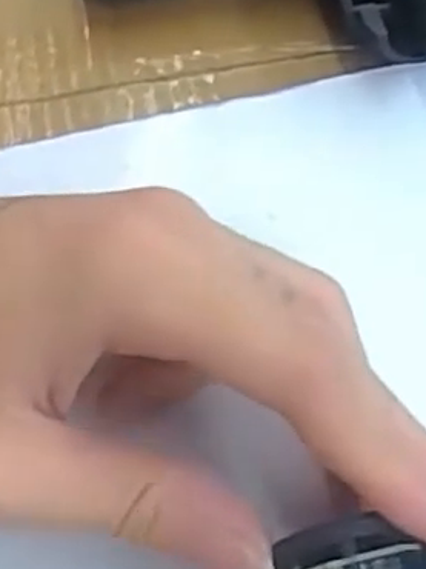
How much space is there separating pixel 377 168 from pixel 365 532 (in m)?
0.134

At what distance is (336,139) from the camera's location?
296mm

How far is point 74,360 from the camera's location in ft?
0.632

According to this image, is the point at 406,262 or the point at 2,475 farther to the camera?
the point at 406,262

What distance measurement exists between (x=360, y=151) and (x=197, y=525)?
0.142 meters

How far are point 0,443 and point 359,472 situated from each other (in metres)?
0.072

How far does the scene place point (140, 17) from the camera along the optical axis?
30.4cm

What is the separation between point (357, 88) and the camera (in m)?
0.292

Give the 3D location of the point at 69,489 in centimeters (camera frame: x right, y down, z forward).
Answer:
(-3.0, 4.2, 19.8)

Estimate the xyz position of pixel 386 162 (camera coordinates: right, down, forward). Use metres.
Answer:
(0.055, -0.039, 0.296)

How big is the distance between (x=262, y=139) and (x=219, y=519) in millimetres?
134

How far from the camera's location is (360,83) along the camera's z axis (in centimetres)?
29.2

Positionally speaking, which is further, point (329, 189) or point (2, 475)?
point (329, 189)

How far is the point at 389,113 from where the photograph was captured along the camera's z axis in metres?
0.292

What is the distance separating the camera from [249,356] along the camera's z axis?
18.4 cm

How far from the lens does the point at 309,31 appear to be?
11.86 inches

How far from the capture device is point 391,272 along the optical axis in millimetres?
312

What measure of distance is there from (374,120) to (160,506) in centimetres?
14.8

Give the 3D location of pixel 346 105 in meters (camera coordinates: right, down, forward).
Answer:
(0.043, -0.057, 0.293)

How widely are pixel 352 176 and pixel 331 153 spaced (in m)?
0.010
